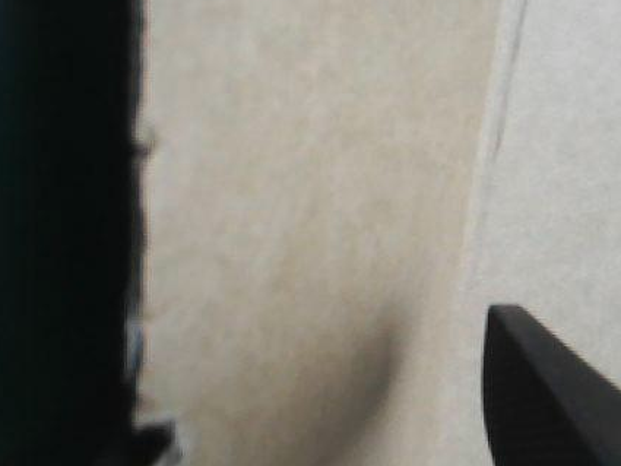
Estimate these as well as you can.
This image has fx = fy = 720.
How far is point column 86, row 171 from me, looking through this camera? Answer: ~11.7 cm
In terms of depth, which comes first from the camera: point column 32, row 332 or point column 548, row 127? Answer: point column 32, row 332
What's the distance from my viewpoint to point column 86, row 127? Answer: ~11.4 cm
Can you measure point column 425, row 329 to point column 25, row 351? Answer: ~8.2 cm
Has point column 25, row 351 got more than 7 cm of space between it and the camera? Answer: yes
